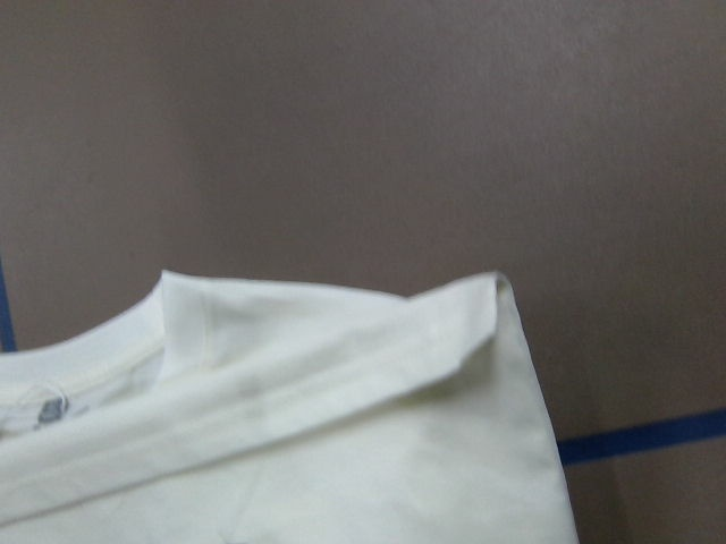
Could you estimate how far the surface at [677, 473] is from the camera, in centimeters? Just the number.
19.6
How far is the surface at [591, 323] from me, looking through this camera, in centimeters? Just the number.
20.8
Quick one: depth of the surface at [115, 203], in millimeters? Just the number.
277
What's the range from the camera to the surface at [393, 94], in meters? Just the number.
0.239
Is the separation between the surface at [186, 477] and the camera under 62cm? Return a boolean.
true
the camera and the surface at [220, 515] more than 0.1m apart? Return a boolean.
true
